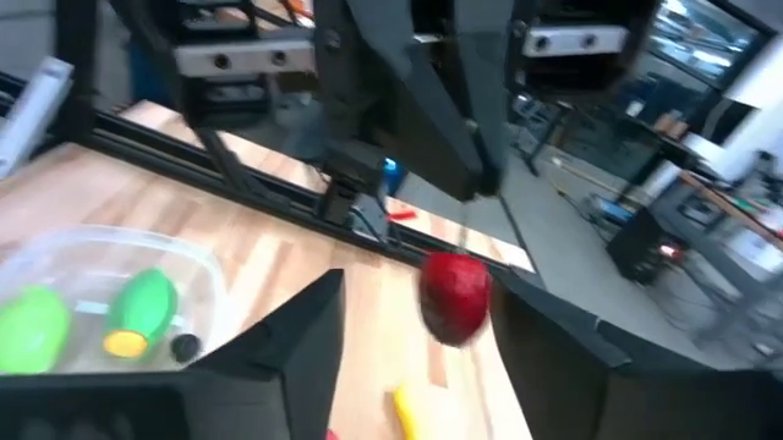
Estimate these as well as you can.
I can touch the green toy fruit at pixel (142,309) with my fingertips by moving 213 mm to the left, 127 mm down and 181 mm forward.
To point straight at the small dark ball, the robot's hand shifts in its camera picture down.
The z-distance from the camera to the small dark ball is 343 mm.
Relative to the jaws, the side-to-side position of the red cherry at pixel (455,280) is 6 mm to the right.
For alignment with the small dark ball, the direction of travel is left.
